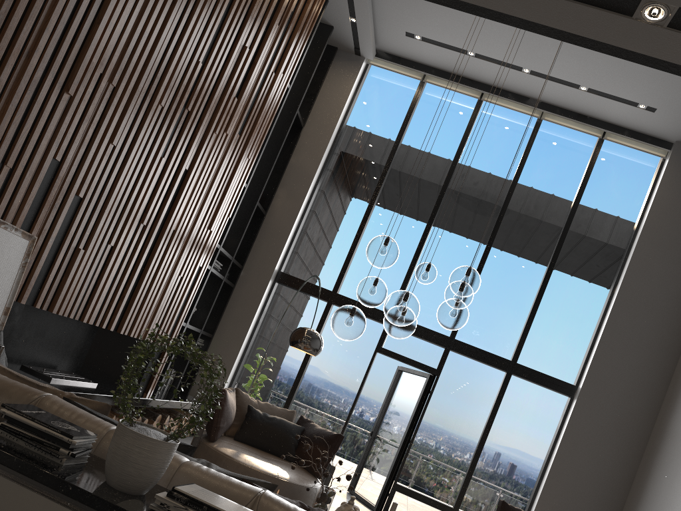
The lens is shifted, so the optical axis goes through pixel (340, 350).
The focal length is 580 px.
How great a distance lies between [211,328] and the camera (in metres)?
7.93

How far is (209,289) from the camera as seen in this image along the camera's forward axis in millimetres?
7530

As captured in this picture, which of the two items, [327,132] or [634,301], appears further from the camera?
[327,132]

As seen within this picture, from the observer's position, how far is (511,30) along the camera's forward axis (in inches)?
269

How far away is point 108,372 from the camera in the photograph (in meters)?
5.92

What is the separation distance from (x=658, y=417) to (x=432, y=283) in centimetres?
326

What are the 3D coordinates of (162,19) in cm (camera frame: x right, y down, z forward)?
(-128, -238, 419)

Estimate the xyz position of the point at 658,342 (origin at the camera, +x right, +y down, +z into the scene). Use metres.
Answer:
(3.98, -0.09, 7.27)

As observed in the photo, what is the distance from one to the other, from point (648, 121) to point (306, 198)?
4.51 metres

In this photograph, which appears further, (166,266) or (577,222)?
(577,222)

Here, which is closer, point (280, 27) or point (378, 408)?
point (280, 27)

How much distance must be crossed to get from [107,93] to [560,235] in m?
5.89

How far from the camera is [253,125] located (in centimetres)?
627

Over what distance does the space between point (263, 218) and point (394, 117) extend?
2396 mm

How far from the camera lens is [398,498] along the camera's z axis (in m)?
7.65

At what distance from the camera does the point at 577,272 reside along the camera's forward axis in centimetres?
776

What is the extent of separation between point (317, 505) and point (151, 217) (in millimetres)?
2856

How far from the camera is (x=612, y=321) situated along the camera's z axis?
737cm

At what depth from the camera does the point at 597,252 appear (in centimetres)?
776

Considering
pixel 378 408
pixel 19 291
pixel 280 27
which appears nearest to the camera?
pixel 19 291

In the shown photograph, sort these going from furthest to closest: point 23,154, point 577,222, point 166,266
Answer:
1. point 577,222
2. point 166,266
3. point 23,154

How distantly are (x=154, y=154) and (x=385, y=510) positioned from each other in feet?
16.7

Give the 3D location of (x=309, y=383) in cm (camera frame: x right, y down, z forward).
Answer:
(-42, 46, 800)
